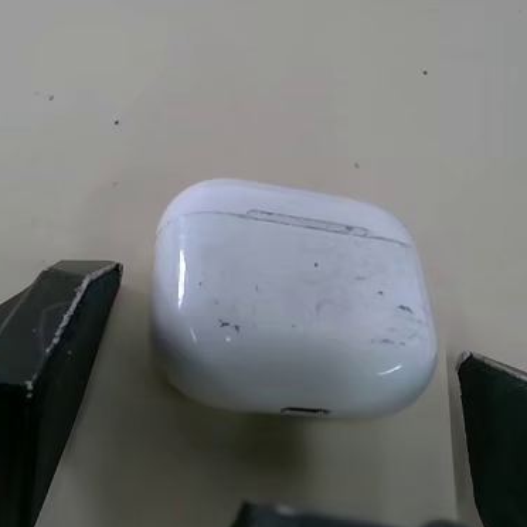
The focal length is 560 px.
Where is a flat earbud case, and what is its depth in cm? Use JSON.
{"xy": [293, 308], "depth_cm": 8.8}
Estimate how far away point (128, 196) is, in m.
0.116
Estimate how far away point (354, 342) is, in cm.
8.7
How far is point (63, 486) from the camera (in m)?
0.084
